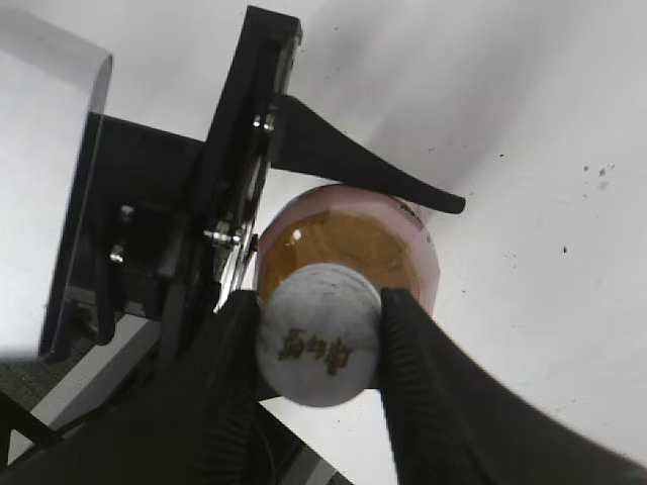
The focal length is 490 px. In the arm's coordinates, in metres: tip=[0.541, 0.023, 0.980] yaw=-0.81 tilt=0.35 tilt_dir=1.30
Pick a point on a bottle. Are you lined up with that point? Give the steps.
Bottle: at (349, 237)
Where the gripper would land: (321, 327)
Gap right in the picture ≈ 0.005 m
Gap up in the picture ≈ 0.019 m
Picture right, in the arm's axes = (cos(yaw), sin(yaw)) = (cos(-0.81), sin(-0.81)) = (0.689, -0.724)
Picture up, in the arm's axes = (-sin(yaw), cos(yaw)) = (0.724, 0.689)
Move = gap right × picture right + gap up × picture up = 0.005 × (0.689, -0.724) + 0.019 × (0.724, 0.689) = (0.017, 0.009) m
Target = tip + move = (0.541, 0.023) + (0.017, 0.009) = (0.558, 0.032) m
Distance to move = √(0.017² + 0.009²) = 0.019 m
Lined up (within 0.02 m)? 0.019 < 0.02, so yes
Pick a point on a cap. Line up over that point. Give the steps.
Cap: at (321, 349)
Where the gripper would land: (321, 327)
Gap right in the picture ≈ 0.004 m
Gap up in the picture ≈ 0.001 m
Picture right, in the arm's axes = (cos(yaw), sin(yaw)) = (cos(-0.81), sin(-0.81)) = (0.689, -0.724)
Picture up, in the arm's axes = (-sin(yaw), cos(yaw)) = (0.724, 0.689)
Move = gap right × picture right + gap up × picture up = 0.004 × (0.689, -0.724) + 0.001 × (0.724, 0.689) = (0.003, -0.002) m
Target = tip + move = (0.541, 0.023) + (0.003, -0.002) = (0.544, 0.021) m
Distance to move = √(0.003² + (-0.002)²) = 0.004 m
Lined up to begin with (within 0.02 m)? 0.004 < 0.02, so yes
